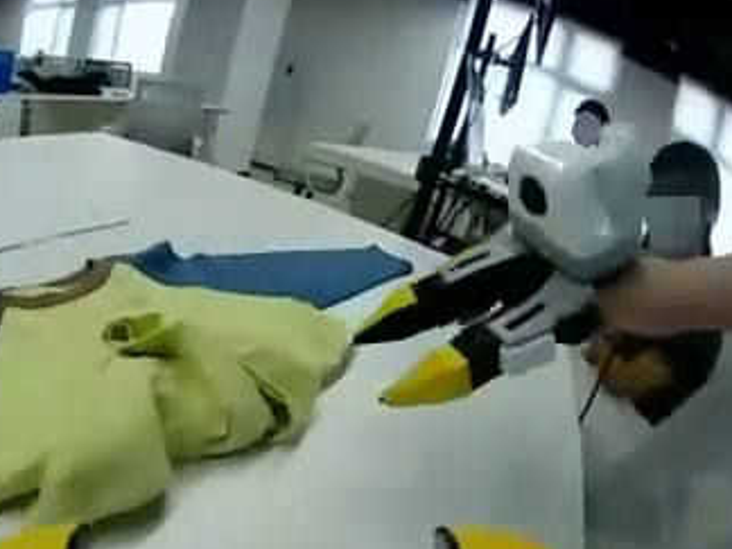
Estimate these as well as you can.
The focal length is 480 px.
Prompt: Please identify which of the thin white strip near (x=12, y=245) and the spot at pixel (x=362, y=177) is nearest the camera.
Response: The thin white strip near (x=12, y=245)

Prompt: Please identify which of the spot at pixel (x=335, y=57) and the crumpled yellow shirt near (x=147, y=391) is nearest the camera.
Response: The crumpled yellow shirt near (x=147, y=391)

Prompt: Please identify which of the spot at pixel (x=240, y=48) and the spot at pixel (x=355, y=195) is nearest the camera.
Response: The spot at pixel (x=355, y=195)

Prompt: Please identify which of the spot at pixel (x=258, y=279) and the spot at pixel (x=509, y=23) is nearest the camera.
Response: The spot at pixel (x=258, y=279)

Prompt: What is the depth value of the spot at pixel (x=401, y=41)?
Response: Approx. 4.57 m

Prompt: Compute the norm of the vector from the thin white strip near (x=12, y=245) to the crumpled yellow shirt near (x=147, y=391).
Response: Approx. 0.31 m

